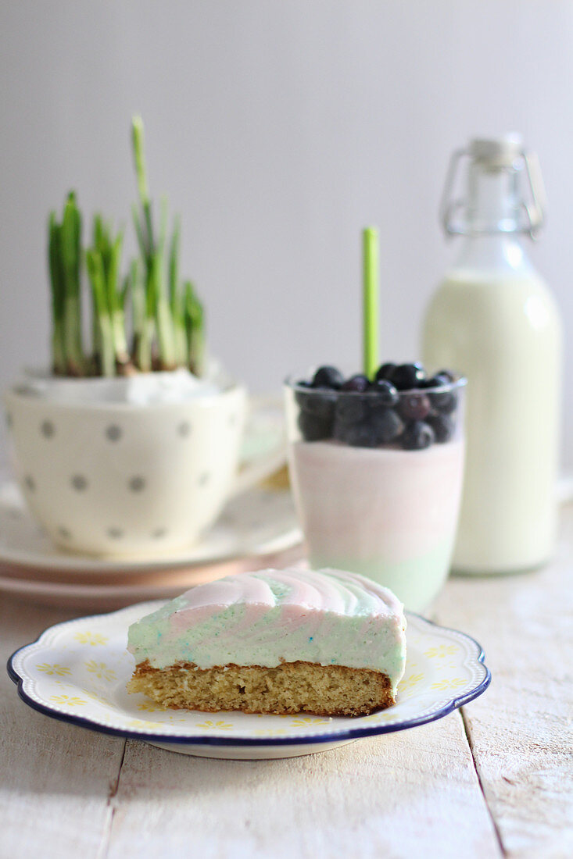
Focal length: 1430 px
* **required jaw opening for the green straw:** 0.2 inches
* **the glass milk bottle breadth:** 2.6 inches
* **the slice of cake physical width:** 2.1 inches
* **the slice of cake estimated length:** 4.0 inches
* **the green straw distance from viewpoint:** 25.1 inches
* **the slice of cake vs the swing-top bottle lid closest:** the slice of cake
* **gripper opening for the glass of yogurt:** 2.9 inches
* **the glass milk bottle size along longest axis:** 8.3 inches
